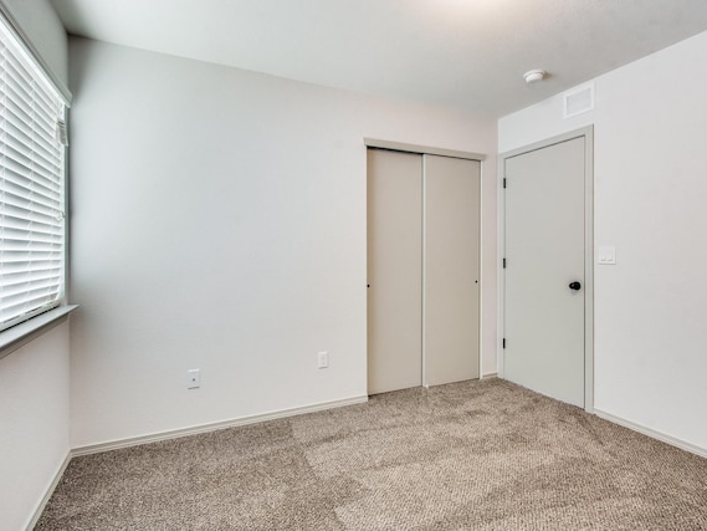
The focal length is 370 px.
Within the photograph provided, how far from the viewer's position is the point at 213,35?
7.12ft

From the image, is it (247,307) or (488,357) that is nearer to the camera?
(247,307)

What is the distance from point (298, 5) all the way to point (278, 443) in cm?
253

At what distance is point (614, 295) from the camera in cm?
261

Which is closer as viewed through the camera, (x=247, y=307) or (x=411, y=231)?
(x=247, y=307)

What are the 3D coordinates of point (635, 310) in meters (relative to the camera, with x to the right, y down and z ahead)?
(1.92, 0.30, 2.49)

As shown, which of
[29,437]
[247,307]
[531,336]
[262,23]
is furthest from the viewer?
[531,336]

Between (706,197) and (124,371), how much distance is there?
3654 mm

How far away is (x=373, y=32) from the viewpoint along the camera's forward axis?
7.07ft

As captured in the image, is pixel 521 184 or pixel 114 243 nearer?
pixel 114 243

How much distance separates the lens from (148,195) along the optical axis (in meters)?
2.32

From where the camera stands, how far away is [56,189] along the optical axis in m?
2.02

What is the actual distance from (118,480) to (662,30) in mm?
3940

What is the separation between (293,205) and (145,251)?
3.35 feet

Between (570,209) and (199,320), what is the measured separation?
2.91 m

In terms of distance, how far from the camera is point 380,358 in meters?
3.16

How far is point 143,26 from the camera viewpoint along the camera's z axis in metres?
2.08

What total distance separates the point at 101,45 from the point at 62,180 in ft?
2.83

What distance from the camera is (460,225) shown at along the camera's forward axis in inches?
135

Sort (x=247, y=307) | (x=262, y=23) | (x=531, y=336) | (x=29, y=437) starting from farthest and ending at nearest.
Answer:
(x=531, y=336) → (x=247, y=307) → (x=262, y=23) → (x=29, y=437)

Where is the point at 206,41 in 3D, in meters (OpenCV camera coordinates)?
(-0.89, -1.36, 2.23)

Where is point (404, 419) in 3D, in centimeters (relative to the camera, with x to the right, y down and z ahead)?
(37, 112, 265)

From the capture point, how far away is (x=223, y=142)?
2.50 metres
